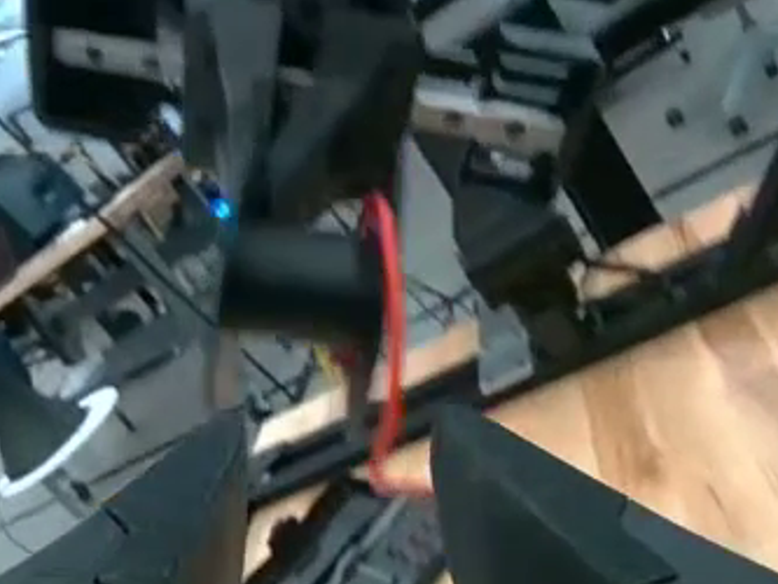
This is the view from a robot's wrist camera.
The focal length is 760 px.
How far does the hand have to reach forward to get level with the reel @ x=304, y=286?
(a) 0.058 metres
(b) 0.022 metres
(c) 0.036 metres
a

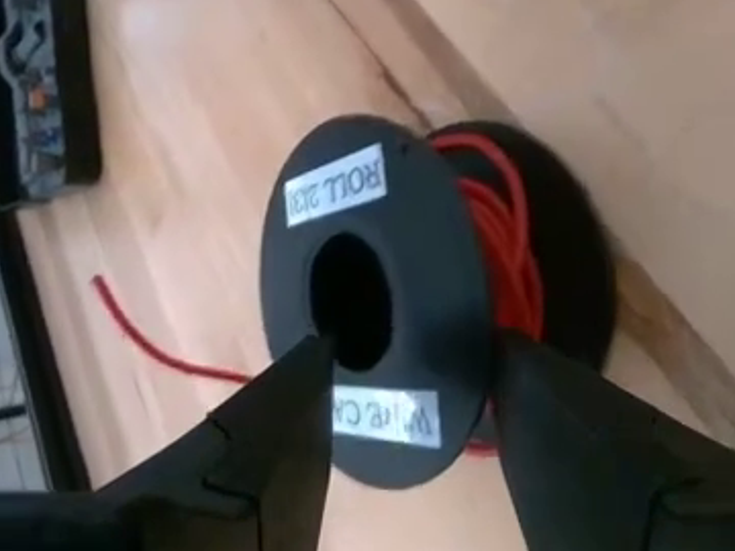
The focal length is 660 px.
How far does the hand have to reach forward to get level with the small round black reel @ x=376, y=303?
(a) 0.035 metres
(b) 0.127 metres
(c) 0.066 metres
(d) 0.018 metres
d

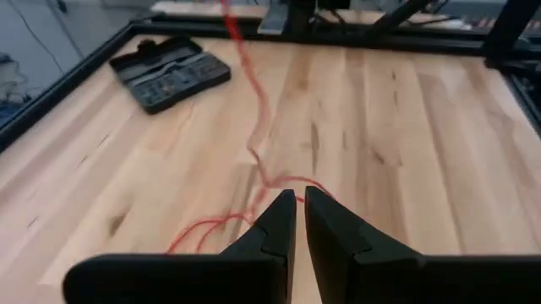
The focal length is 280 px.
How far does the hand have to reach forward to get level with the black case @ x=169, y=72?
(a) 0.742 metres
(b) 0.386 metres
b

